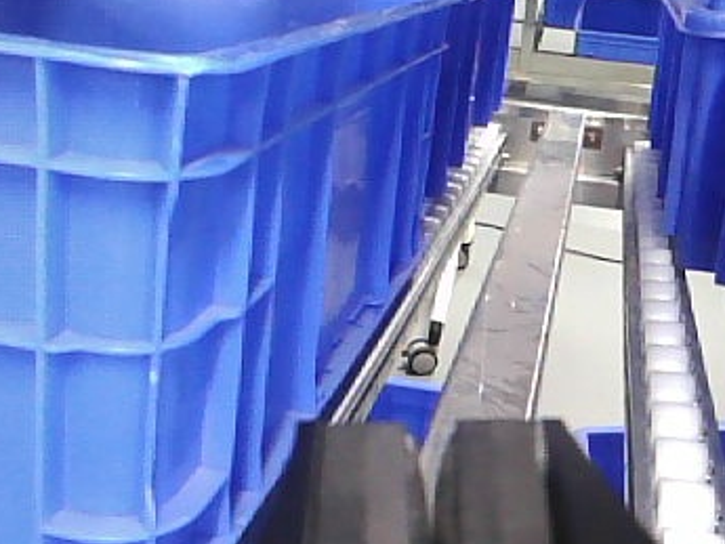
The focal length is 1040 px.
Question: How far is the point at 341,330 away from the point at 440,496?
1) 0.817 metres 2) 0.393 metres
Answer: 2

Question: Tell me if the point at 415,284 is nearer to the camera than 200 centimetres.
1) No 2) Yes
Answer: 2

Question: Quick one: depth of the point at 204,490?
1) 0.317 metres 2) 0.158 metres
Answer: 1

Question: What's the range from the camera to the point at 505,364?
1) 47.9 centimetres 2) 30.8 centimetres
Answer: 1

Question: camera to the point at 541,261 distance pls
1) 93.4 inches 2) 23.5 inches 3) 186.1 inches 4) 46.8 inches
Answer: 2

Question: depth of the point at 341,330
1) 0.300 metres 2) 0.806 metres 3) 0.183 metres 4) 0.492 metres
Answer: 4

